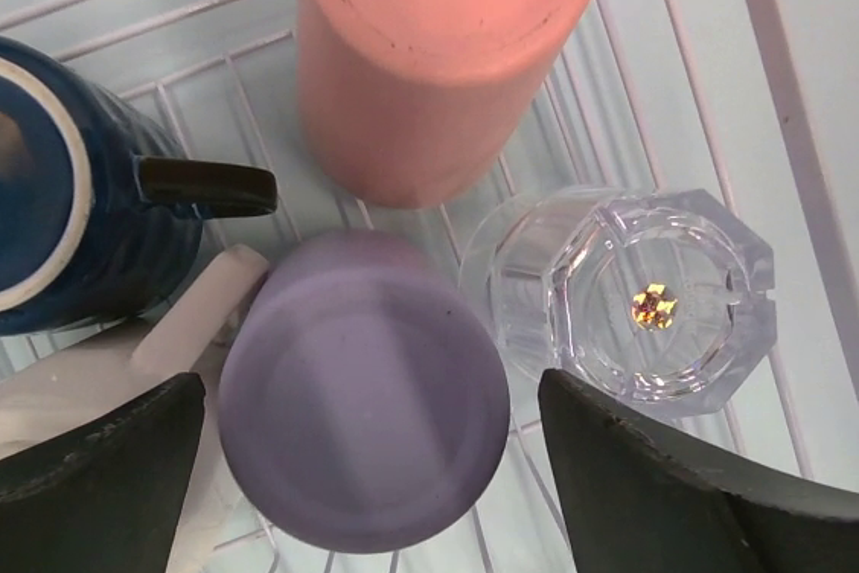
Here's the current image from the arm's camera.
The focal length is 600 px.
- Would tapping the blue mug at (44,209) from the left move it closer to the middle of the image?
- Yes.
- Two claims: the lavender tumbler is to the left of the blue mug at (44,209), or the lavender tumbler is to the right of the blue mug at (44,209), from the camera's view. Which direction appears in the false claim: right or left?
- Left.
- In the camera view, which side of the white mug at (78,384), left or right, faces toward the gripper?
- Right.
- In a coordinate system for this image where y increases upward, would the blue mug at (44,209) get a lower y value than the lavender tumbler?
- No.
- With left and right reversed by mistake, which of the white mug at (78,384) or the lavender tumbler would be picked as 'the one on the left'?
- The lavender tumbler.
